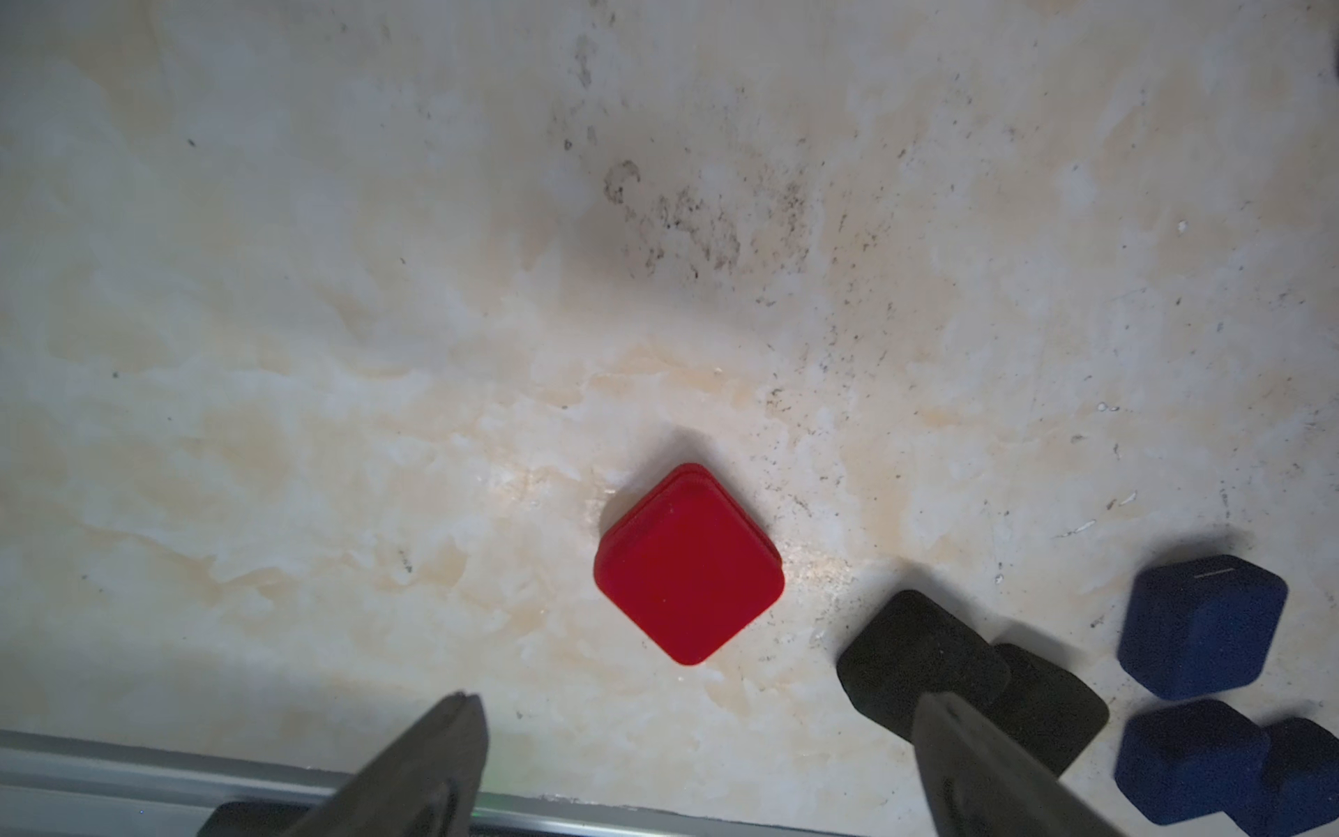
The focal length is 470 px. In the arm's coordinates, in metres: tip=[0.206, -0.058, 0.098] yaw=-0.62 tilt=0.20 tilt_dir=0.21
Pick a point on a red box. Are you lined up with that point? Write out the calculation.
Red box: at (685, 559)
Going straight down, the gripper lands at: (656, 533)
Gap right in the picture ~ 0.010 m
Gap up in the picture ~ -0.010 m
Picture right, in the arm's axes = (cos(yaw), sin(yaw)) = (cos(-0.62), sin(-0.62)) = (0.814, -0.581)
Picture up, in the arm's axes = (-sin(yaw), cos(yaw)) = (0.581, 0.814)
Move = gap right * picture right + gap up * picture up = 0.010 * (0.814, -0.581) + (-0.010) * (0.581, 0.814) = (0.002, -0.014) m
Goal = tip + move = (0.206, -0.058) + (0.002, -0.014) = (0.208, -0.072) m
Length of the move = sqrt(0.002**2 + (-0.014)**2) = 0.014 m
Lined up (within 0.02 m)? 0.014 < 0.02, so yes
